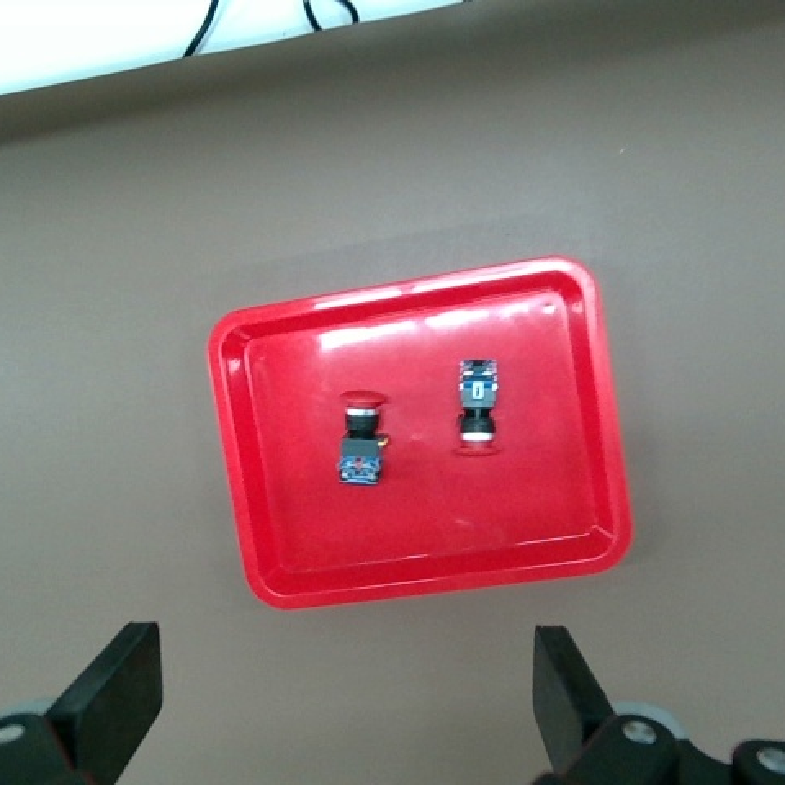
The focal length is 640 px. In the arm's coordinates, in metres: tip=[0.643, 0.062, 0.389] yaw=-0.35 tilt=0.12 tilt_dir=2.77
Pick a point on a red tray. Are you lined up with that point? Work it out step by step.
Red tray: pixel (535, 511)
Where the gripper would land: (432, 431)
Error right in the image: about 0.089 m
Error up in the image: about -0.071 m
Image right, in the arm's axes = (cos(yaw), sin(yaw)) = (cos(-0.35), sin(-0.35)) = (0.939, -0.343)
Image up, in the arm's axes = (-sin(yaw), cos(yaw)) = (0.343, 0.939)
Move = error right * image right + error up * image up = 0.089 * (0.939, -0.343) + (-0.071) * (0.343, 0.939) = (0.059, -0.097) m
Target = tip + move = (0.643, 0.062) + (0.059, -0.097) = (0.702, -0.035) m
Distance to move = sqrt(0.059^2 + (-0.097)^2) = 0.114 m
Lined up (within 0.02 m)? 0.114 >= 0.02, so no
